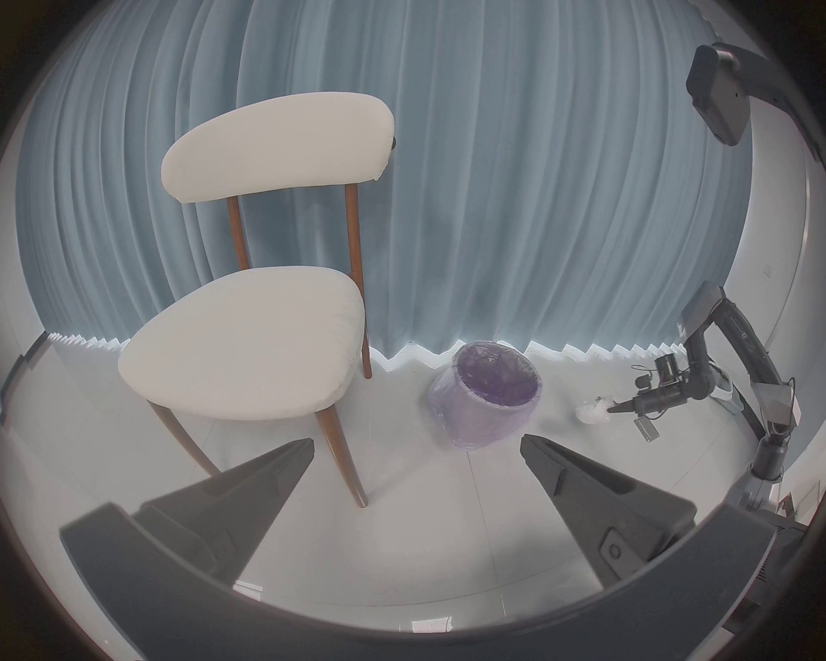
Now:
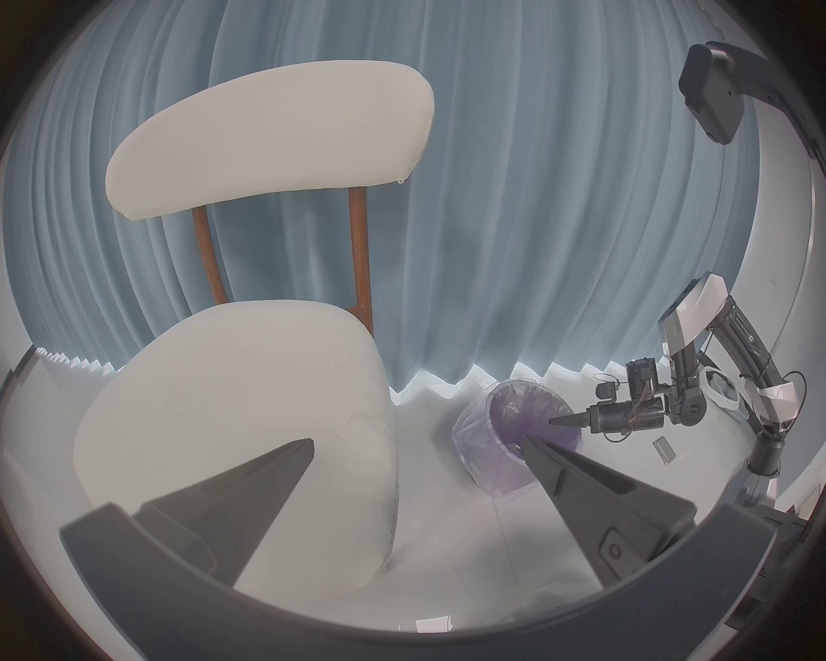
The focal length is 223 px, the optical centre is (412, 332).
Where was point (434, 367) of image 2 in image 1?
[421, 339]
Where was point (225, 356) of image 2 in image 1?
[253, 293]
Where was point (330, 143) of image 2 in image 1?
[329, 155]
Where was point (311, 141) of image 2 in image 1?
[317, 153]
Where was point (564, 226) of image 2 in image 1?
[526, 211]
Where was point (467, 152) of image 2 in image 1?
[440, 154]
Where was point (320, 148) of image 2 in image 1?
[323, 158]
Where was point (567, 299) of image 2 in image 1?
[540, 280]
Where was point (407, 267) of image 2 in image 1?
[392, 247]
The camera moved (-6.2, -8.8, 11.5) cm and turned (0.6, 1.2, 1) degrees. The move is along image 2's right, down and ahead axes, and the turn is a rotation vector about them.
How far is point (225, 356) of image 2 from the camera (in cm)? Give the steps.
Match in image 1: (253, 293)
Lens distortion: too large to triangulate
Estimated depth ≈ 22.0 cm
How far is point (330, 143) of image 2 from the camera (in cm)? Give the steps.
Match in image 1: (329, 155)
Lens distortion: too large to triangulate
Estimated depth ≈ 19.8 cm
